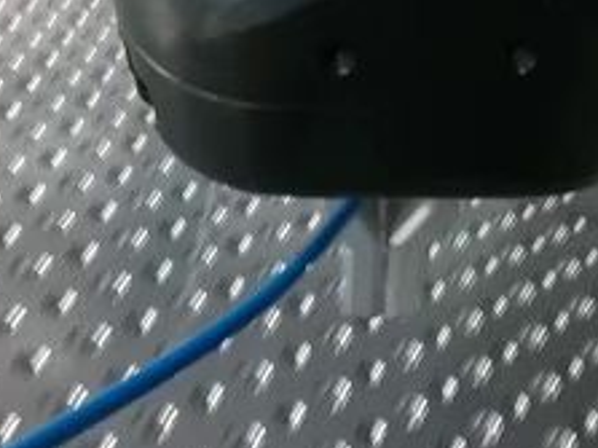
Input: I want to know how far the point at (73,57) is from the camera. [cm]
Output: 31 cm or so.
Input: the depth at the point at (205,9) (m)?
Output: About 0.08 m from the camera.
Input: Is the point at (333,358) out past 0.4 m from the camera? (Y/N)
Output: N
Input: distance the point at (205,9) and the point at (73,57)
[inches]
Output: It comes to 10 in.
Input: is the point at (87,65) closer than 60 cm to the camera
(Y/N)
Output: Y
